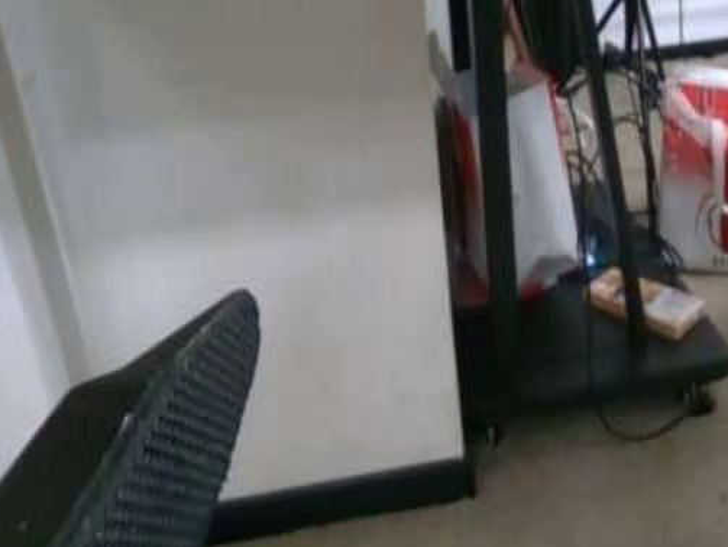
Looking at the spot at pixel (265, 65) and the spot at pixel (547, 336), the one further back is the spot at pixel (547, 336).
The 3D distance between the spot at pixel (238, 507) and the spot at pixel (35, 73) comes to 468 millimeters.
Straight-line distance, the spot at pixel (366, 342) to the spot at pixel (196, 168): 259 millimeters.
